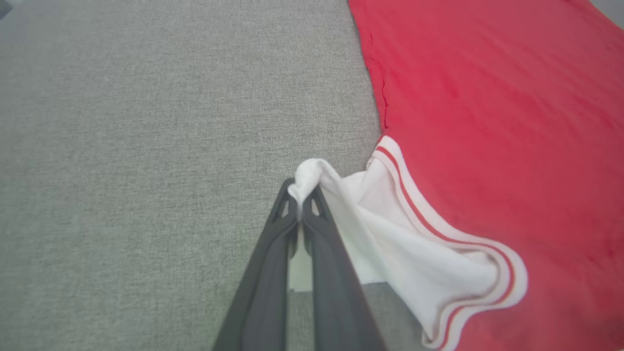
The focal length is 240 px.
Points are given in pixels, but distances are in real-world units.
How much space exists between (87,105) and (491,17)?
380 millimetres

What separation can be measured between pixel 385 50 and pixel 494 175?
5.14 inches

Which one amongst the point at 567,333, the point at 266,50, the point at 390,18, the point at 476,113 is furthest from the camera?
the point at 390,18

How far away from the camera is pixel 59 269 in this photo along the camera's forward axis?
4.79 inches

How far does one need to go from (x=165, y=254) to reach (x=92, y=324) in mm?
47

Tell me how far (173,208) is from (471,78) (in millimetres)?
241

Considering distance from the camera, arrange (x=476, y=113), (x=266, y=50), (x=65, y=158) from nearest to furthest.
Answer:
(x=65, y=158) < (x=476, y=113) < (x=266, y=50)

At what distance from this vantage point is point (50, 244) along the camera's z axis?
12.6cm

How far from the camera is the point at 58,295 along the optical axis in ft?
0.383

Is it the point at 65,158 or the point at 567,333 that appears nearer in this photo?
the point at 567,333

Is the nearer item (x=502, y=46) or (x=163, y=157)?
(x=163, y=157)

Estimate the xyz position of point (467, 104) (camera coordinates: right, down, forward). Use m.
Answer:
(0.121, -0.050, 0.180)

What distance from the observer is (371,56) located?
0.654ft

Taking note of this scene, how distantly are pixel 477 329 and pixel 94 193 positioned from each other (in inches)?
9.11

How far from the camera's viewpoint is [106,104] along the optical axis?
17.0 centimetres

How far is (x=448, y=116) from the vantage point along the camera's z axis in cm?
17.4

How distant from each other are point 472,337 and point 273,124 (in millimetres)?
170

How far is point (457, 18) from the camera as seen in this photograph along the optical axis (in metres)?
0.235

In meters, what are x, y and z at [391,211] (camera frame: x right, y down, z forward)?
(0.048, 0.026, 0.142)

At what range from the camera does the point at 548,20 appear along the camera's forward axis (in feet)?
0.799

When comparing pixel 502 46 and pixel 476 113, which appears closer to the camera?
pixel 476 113

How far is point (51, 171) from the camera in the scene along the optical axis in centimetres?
14.5

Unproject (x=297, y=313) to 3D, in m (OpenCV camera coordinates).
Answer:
(-0.007, 0.076, 0.123)
